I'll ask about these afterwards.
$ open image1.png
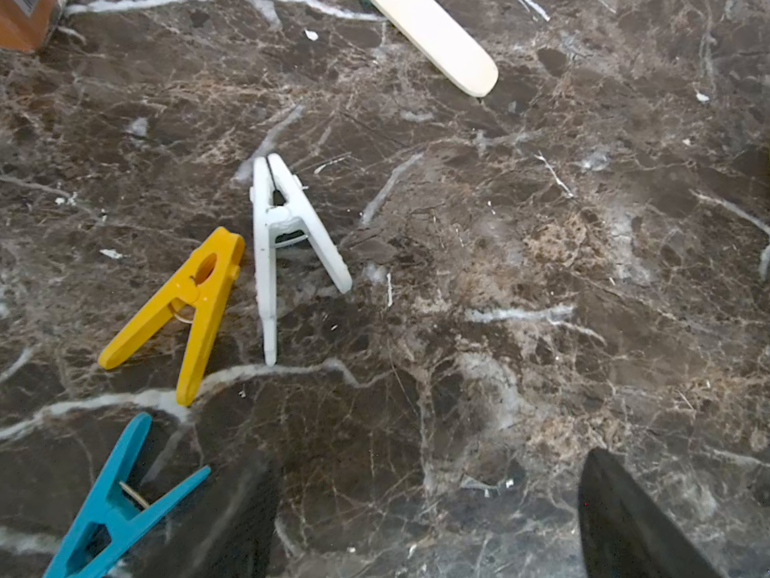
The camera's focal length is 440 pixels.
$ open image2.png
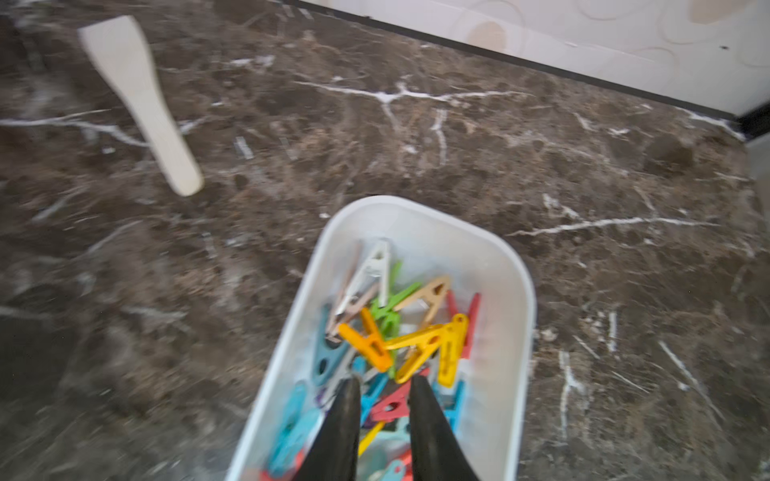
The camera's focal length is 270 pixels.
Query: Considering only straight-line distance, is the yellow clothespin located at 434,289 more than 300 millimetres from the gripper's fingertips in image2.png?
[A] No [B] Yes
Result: [A]
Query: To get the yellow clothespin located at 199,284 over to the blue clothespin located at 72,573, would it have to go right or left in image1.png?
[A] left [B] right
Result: [A]
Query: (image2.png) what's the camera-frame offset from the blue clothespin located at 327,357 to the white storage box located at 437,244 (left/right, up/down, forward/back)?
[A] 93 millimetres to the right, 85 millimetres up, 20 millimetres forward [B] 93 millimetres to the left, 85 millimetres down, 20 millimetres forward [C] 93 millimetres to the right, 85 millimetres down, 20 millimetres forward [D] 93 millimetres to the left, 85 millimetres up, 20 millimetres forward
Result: [A]
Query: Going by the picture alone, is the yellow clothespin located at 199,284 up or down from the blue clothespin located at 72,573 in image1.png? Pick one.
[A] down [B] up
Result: [B]
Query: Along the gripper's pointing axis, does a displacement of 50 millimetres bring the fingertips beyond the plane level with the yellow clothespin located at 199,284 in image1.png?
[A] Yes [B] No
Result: [B]
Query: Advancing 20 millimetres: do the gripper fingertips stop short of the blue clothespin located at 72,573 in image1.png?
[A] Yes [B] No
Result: [B]
